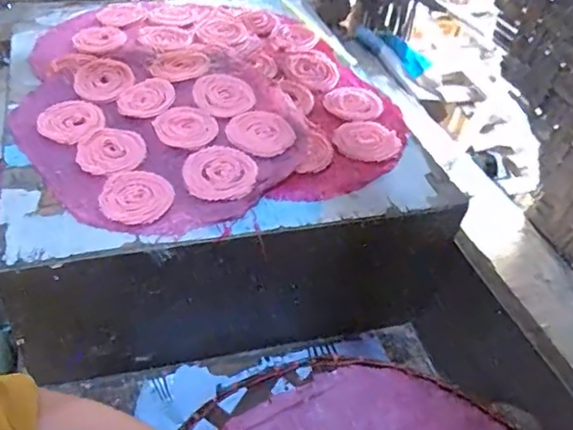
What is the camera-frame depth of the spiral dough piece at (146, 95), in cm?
73.2
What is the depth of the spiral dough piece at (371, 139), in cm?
69.4
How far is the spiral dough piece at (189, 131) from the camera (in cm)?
68.5
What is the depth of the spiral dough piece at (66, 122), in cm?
70.0
